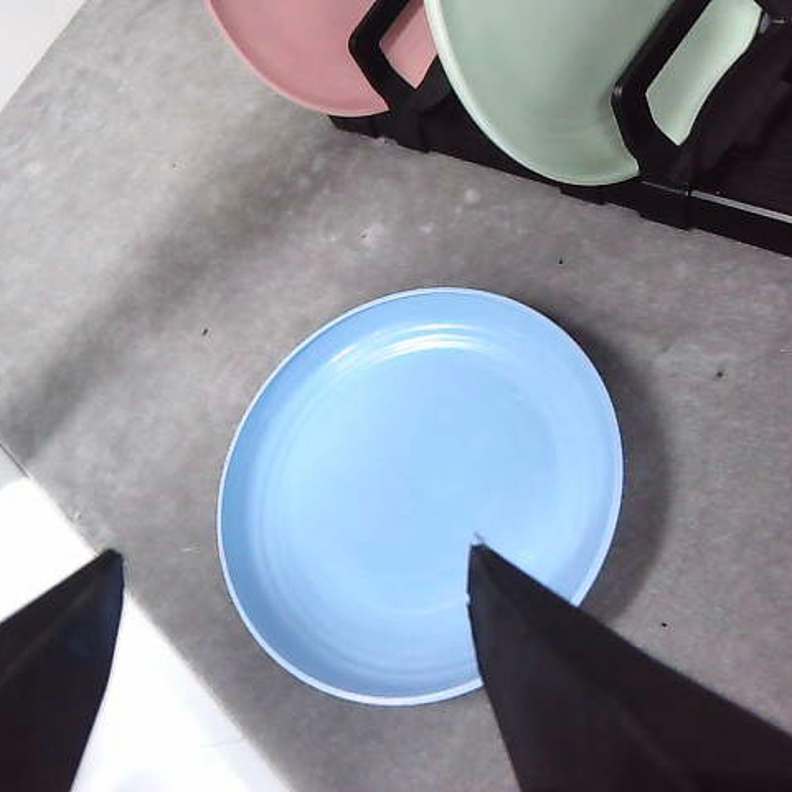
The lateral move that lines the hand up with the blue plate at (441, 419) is 0.07 m to the right.
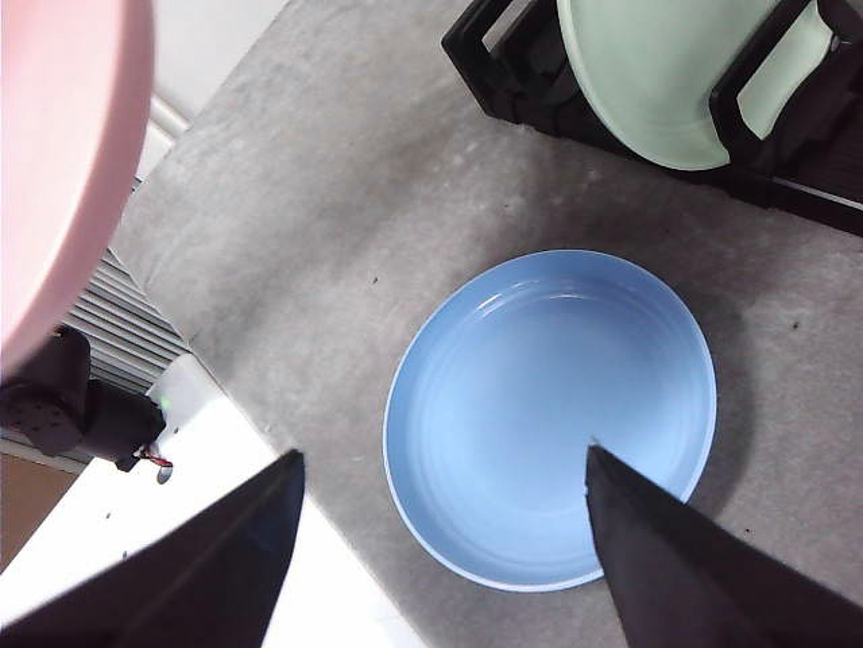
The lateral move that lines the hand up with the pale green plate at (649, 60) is 0.11 m to the right.
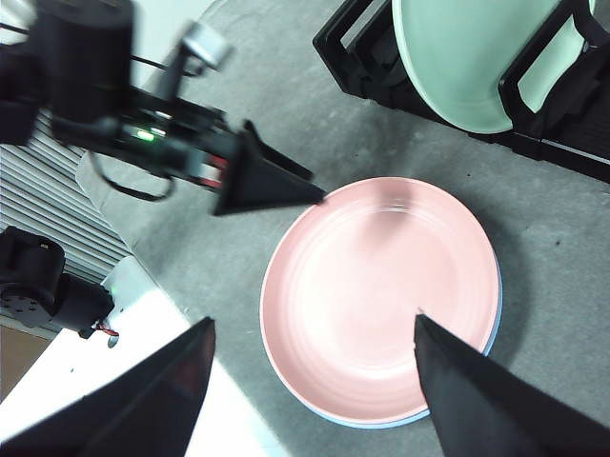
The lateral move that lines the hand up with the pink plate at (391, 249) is 0.07 m to the right.
